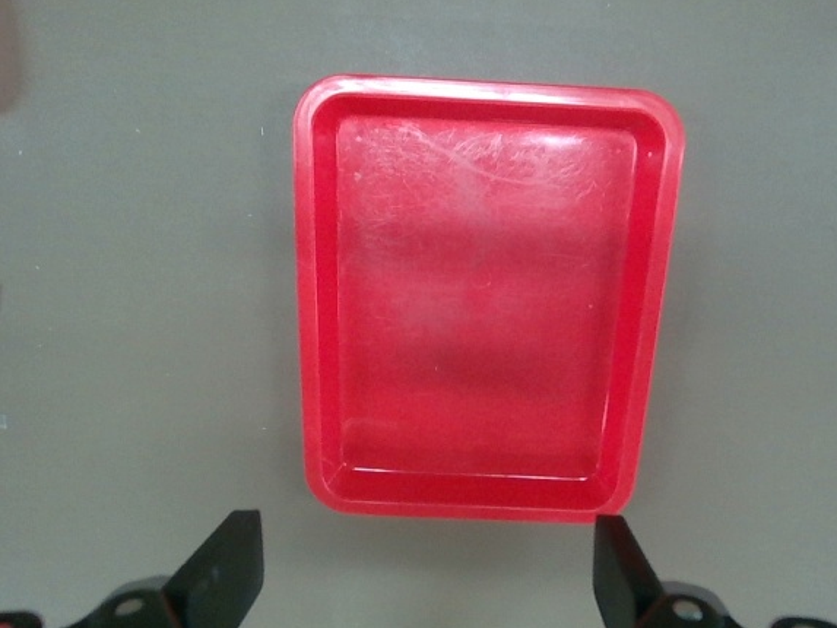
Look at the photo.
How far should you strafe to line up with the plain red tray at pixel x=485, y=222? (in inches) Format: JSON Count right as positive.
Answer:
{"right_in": 0.9}
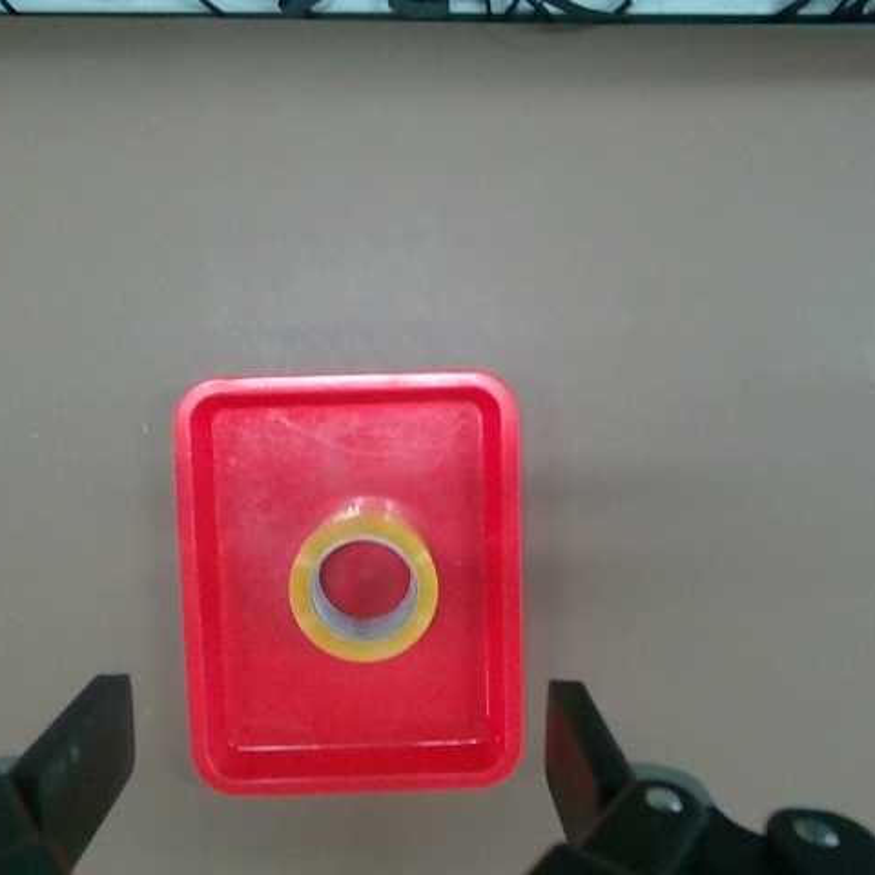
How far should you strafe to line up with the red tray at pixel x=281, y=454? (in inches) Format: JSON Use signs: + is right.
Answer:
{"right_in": -3.0}
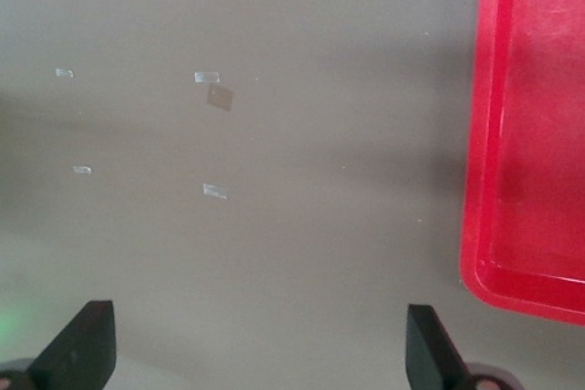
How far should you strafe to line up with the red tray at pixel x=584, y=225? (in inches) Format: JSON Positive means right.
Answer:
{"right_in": 9.9}
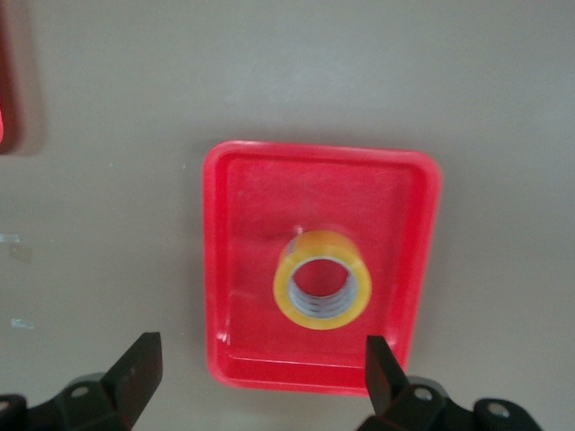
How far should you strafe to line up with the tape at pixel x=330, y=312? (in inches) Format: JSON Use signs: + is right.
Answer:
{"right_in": 2.5}
